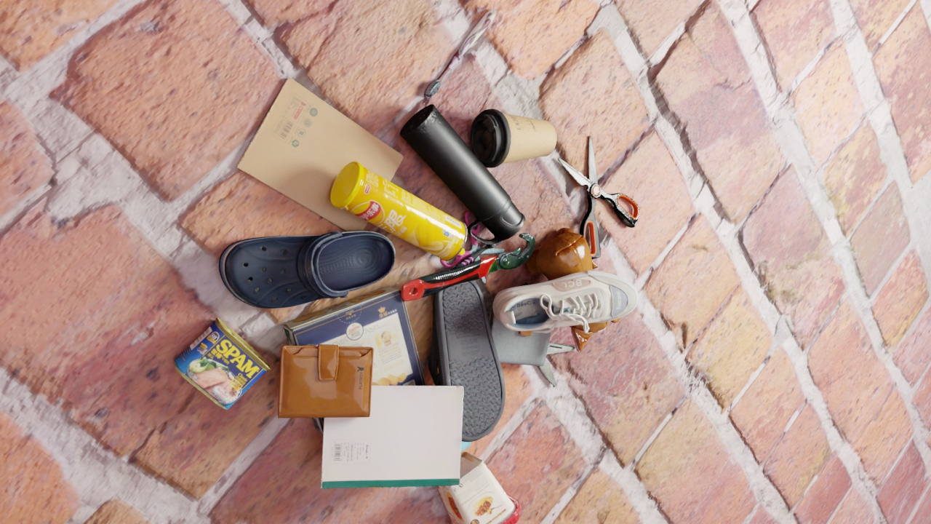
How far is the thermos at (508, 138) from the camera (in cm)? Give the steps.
Edges: (469, 144), (553, 125)
Physical span across the line of sight: about 14.0 cm
Apparent span = sqrt((553 - 469)^2 + (144 - 125)^2) = 86 px
Focal length: about 670 px
Distance = focal length * physical span / apparent span = 670 * 14.0 / 86 = 109.1 cm
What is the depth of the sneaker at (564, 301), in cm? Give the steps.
Edges: (496, 320), (634, 290)
Physical span across the line of sight: about 23.0 cm
Apparent span = sqrt((634 - 496)^2 + (320 - 290)^2) = 141 px
Distance = focal length * physical span / apparent span = 670 * 23.0 / 141 = 109.3 cm
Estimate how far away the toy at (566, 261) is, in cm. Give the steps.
Edges: (547, 237), (604, 328)
Physical span across the line of sight: about 19.0 cm
Apparent span = sqrt((604 - 547)^2 + (328 - 237)^2) = 107 px
Distance = focal length * physical span / apparent span = 670 * 19.0 / 107 = 119.0 cm
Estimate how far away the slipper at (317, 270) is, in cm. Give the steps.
Edges: (220, 274), (394, 262)
Physical span across the line of sight: about 24.8 cm
Apparent span = sqrt((394 - 220)^2 + (274 - 262)^2) = 174 px
Distance = focal length * physical span / apparent span = 670 * 24.8 / 174 = 95.5 cm
